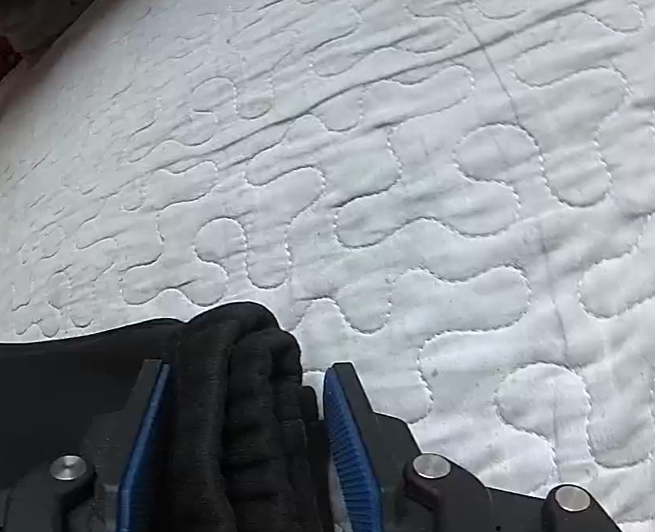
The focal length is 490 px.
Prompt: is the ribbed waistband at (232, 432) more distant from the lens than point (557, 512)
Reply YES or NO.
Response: YES

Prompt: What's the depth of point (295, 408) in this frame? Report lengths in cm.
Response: Close to 12.4 cm.

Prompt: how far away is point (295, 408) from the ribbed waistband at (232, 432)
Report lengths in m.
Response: 0.019 m

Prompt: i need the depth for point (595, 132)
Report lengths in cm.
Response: Point (595, 132) sits about 11.3 cm away.

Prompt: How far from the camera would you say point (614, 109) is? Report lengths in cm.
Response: Approximately 11.1 cm.

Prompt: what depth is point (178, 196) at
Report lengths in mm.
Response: 186 mm, roughly.

